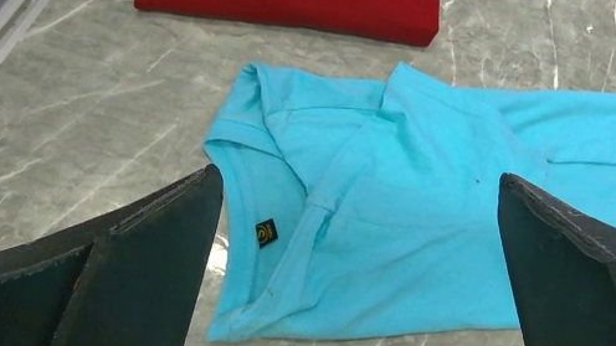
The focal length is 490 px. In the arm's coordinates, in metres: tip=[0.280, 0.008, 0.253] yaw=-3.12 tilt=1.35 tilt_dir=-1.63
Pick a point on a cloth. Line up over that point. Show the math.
Cloth: at (374, 175)
Going straight down, the gripper lands at: (258, 286)
Gap right in the image ≈ 0.084 m
Gap up in the image ≈ 0.094 m
Image right, in the arm's axes = (cos(yaw), sin(yaw)) = (cos(-3.12), sin(-3.12)) = (-1.000, -0.022)
Image up, in the arm's axes = (-sin(yaw), cos(yaw)) = (0.022, -1.000)
Move = gap right × image right + gap up × image up = 0.084 × (-1.000, -0.022) + 0.094 × (0.022, -1.000) = (-0.082, -0.096) m
New position = tip + move = (0.280, 0.008) + (-0.082, -0.096) = (0.198, -0.088) m
Distance to move = √((-0.082)² + (-0.096)²) = 0.126 m
Lined up to begin with (within 0.02 m)? 0.126 ≥ 0.02, so no
